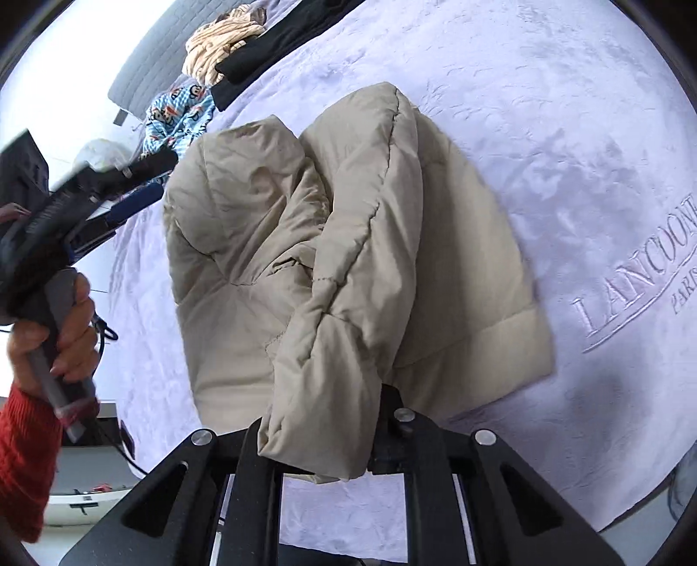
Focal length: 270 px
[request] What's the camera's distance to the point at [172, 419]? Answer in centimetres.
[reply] 40.0
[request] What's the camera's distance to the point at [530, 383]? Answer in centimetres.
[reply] 11.5
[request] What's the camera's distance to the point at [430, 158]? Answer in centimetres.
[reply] 16.5
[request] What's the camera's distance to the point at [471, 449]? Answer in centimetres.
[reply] 6.3
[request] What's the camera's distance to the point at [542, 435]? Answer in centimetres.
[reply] 10.2
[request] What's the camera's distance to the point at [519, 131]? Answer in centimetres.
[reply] 13.9
